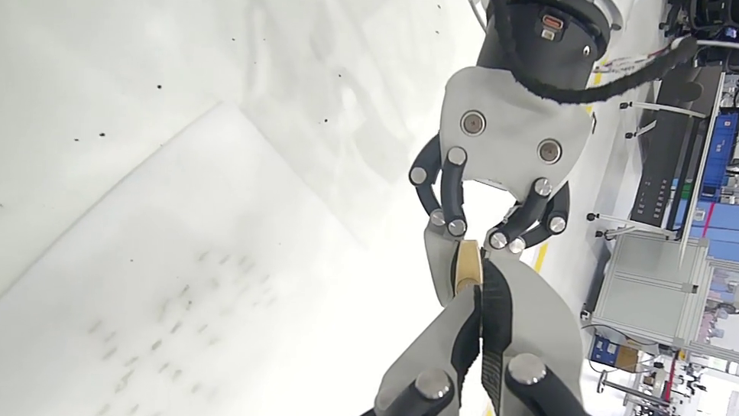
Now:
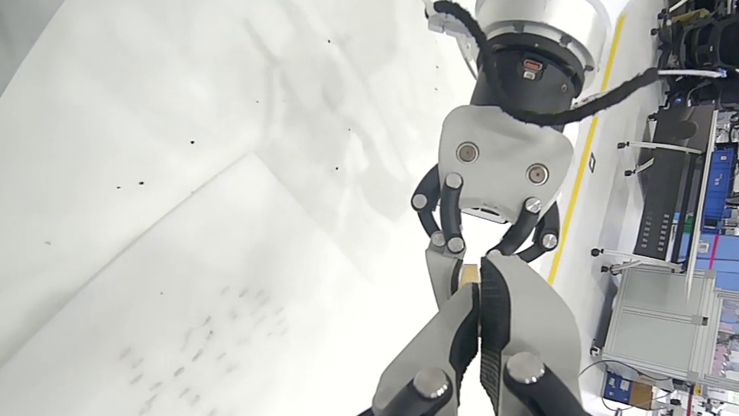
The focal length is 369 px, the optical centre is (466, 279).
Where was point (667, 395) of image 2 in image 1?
[651, 359]
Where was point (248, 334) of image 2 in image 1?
[231, 304]
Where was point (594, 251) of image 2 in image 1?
[589, 216]
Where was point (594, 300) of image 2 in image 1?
[586, 265]
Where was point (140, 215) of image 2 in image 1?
[104, 173]
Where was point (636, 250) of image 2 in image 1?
[632, 215]
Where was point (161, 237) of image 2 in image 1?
[129, 198]
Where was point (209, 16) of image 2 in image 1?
out of view
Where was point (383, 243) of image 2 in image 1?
[376, 206]
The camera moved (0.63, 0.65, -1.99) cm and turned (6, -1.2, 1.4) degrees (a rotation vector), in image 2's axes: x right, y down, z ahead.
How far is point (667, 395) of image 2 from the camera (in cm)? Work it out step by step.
In image 1: (651, 359)
Lens distortion: small
With the camera's turn undone = (651, 359) rotated by (-6, 1.2, -1.4) degrees = (669, 397)
Parallax in x = 669 - 667 = 2 px, too small to triangulate
Depth ≈ 372.2 cm
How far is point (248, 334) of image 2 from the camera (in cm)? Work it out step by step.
In image 1: (231, 304)
Lens distortion: too large to triangulate
Depth ≈ 27.0 cm
